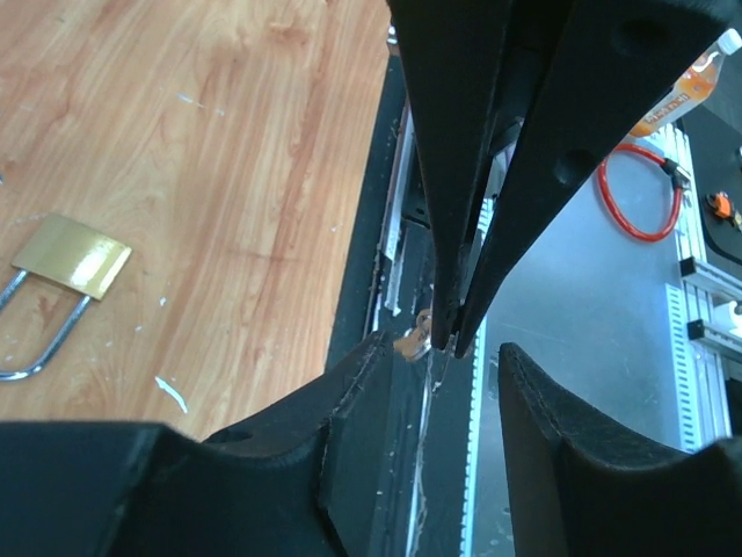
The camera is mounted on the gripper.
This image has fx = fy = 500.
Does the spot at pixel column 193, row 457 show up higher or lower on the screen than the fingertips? Lower
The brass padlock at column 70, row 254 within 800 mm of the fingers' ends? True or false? True
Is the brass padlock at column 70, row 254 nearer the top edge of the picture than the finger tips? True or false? True
